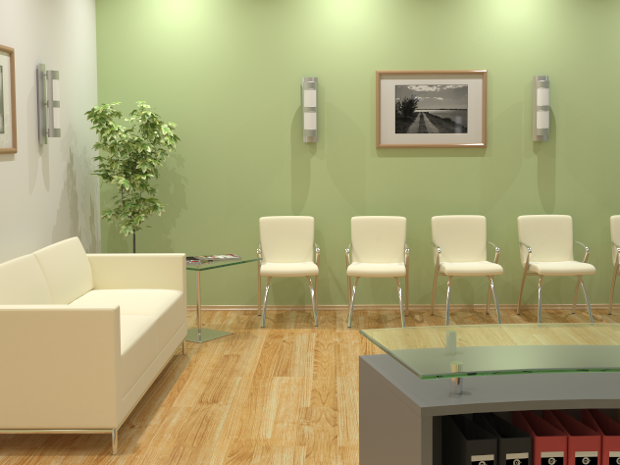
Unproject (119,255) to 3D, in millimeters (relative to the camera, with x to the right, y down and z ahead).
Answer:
(-1368, 164, 6277)

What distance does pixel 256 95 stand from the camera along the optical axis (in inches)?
308

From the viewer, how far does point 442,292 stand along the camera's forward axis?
7.97 meters

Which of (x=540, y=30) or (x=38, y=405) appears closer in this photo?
(x=38, y=405)

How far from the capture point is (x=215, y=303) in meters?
8.03

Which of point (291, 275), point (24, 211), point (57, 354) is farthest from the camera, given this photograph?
point (291, 275)

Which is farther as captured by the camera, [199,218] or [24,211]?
[199,218]

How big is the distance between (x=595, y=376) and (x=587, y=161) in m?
6.38

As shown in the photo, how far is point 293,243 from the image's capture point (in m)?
7.75

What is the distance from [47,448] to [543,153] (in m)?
5.11

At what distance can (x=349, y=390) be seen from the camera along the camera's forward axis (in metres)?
5.46

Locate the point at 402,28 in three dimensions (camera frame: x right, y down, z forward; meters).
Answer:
(0.83, -1.83, 7.72)

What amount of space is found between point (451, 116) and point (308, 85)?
4.34ft

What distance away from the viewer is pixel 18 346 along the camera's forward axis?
14.2 ft

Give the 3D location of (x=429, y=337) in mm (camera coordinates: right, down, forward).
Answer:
(256, 226, 1877)

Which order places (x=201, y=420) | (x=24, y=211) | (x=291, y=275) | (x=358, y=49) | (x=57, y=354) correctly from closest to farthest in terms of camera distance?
(x=57, y=354) < (x=201, y=420) < (x=24, y=211) < (x=291, y=275) < (x=358, y=49)

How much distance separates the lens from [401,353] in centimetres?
174

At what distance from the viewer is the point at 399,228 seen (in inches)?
302

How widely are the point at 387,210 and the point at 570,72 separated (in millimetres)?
2054

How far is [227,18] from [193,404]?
389cm

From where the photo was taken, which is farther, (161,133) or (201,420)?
(161,133)

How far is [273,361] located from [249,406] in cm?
104

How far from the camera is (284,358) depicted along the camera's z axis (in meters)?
6.27
